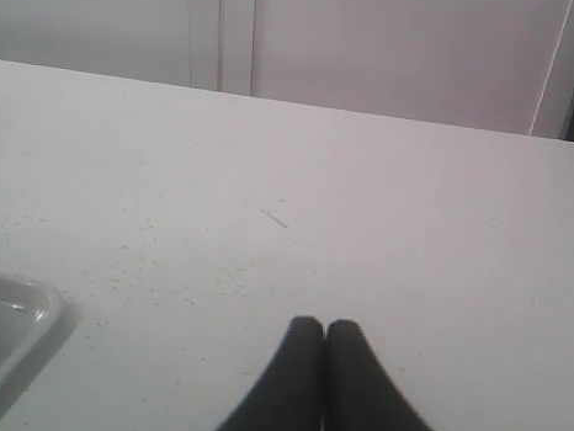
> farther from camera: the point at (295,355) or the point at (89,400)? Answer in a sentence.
The point at (89,400) is the more distant one.
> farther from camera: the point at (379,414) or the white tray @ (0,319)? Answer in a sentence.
The white tray @ (0,319) is the more distant one.
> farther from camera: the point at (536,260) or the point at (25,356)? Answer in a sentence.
The point at (536,260) is the more distant one.
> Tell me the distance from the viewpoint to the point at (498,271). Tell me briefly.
Somewhere near 45.3 cm.
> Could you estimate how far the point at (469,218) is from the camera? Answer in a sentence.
I'd estimate 51.7 cm.
